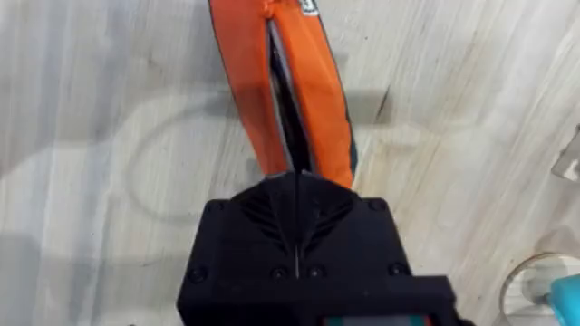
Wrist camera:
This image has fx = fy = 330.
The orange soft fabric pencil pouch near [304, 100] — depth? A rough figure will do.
210 mm
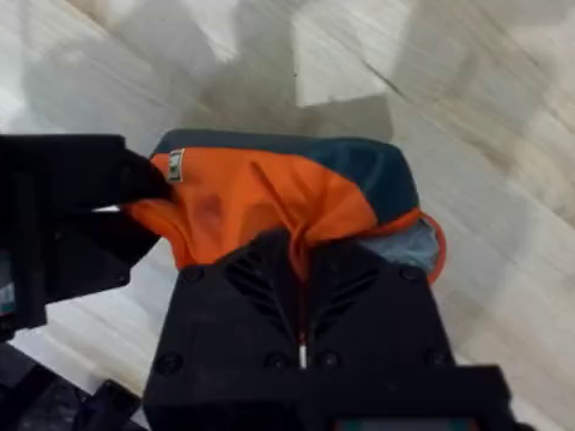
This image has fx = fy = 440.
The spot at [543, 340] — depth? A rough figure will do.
348 mm
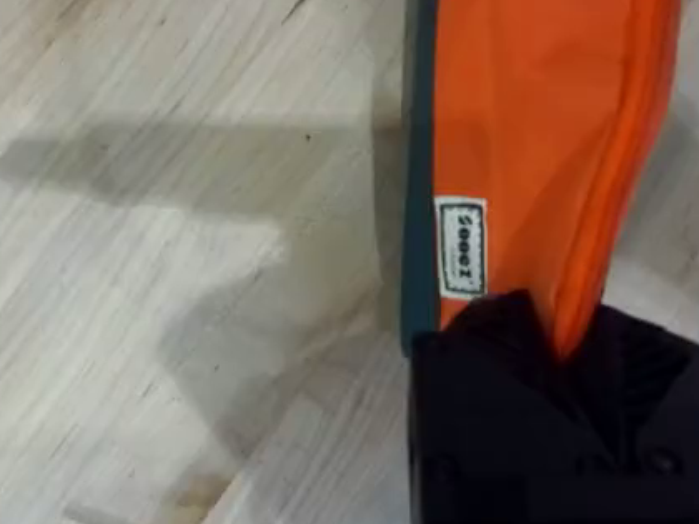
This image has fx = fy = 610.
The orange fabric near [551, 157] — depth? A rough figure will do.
176 mm
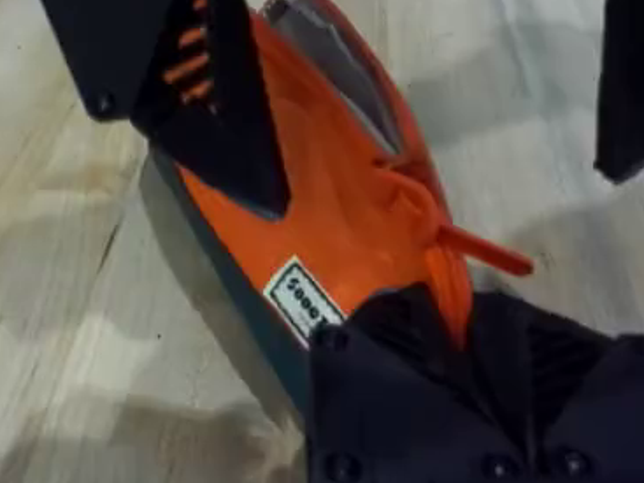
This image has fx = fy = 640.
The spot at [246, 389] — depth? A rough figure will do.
256 mm
